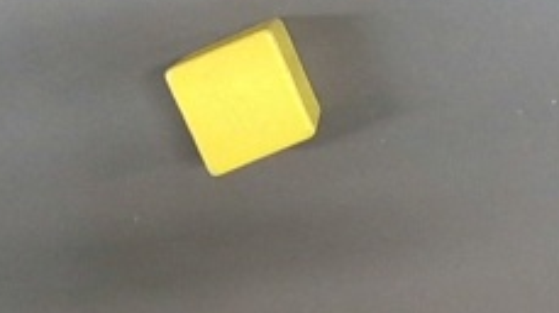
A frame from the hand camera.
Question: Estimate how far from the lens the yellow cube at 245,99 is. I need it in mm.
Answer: Roughly 405 millimetres.

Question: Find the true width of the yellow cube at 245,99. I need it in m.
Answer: Best guess: 0.055 metres.

